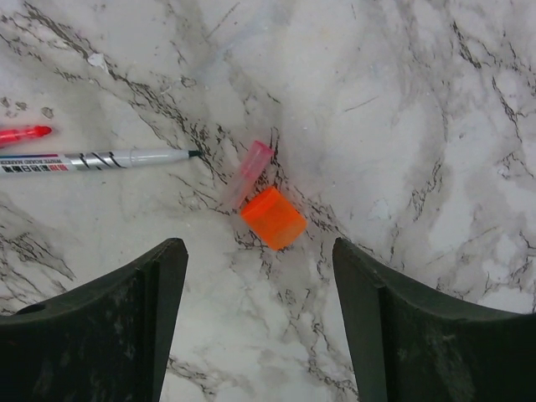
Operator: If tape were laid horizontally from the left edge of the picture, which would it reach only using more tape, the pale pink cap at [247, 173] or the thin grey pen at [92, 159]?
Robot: the pale pink cap
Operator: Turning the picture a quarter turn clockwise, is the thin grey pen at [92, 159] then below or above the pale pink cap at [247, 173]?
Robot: above
